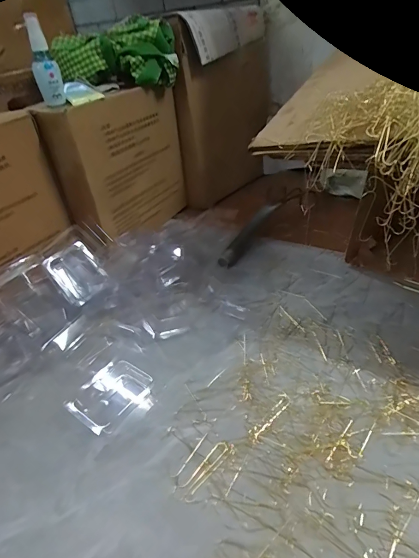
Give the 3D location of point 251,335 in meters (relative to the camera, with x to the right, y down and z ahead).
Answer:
(0.057, 0.076, 0.497)

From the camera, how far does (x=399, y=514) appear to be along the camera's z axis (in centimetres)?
30.6

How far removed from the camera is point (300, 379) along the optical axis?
42.9cm

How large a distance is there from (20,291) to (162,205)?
0.35 metres

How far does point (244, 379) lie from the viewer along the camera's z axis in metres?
0.44

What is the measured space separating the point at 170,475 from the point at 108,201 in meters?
0.48

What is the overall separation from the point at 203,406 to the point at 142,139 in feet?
1.73

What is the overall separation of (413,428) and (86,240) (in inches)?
23.05

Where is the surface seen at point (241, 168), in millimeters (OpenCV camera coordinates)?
(83, -287, 942)

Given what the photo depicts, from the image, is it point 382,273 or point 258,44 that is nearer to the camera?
point 382,273

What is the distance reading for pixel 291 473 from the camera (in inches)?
13.47

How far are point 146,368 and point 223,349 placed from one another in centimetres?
10.3

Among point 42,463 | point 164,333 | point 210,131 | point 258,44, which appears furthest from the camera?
point 258,44

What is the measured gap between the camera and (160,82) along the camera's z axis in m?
0.69

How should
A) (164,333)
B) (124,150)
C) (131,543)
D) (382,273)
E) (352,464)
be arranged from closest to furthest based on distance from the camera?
(131,543)
(352,464)
(164,333)
(382,273)
(124,150)

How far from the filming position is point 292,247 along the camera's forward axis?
0.65 meters

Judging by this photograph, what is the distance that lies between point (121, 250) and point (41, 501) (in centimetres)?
41.4

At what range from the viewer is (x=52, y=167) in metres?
0.60

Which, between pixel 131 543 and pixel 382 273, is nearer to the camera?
pixel 131 543

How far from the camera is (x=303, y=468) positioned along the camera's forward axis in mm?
344

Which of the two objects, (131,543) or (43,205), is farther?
(43,205)

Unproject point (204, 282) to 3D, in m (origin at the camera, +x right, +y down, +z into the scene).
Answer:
(-0.009, 0.006, 0.605)

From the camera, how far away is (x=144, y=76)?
0.67 meters
